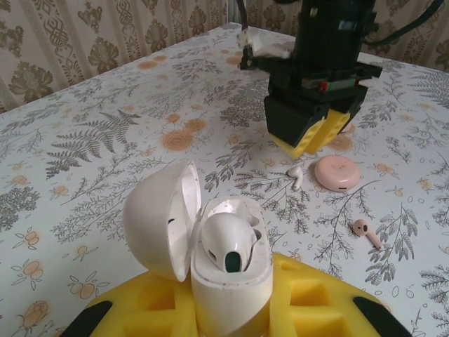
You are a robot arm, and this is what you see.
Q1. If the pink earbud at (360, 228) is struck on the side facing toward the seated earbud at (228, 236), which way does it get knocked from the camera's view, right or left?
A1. Right.

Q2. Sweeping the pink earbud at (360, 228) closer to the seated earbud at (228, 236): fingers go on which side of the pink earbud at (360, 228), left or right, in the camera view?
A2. Right.

